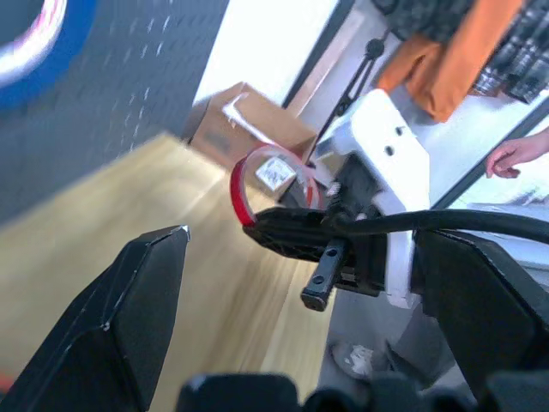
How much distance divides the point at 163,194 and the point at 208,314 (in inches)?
5.79

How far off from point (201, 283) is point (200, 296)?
0.045 ft

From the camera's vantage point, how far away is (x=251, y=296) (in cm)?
33.1

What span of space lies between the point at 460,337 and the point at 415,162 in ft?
0.367

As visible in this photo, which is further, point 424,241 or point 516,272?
point 424,241

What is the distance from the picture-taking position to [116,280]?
0.069 meters

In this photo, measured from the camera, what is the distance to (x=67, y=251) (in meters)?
0.277

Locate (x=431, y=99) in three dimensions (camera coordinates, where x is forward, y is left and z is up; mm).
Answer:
(1165, -545, 376)

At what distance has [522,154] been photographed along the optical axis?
0.745 meters

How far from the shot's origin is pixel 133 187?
0.359 metres

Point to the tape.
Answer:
(257, 184)

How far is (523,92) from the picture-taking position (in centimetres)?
116.3

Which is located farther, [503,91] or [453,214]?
[503,91]

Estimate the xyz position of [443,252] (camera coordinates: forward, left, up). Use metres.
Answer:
(0.091, -0.046, -0.012)

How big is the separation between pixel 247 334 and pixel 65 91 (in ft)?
0.808

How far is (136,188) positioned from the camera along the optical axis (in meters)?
0.361

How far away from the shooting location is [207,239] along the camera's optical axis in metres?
0.355

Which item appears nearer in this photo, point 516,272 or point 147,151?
point 516,272
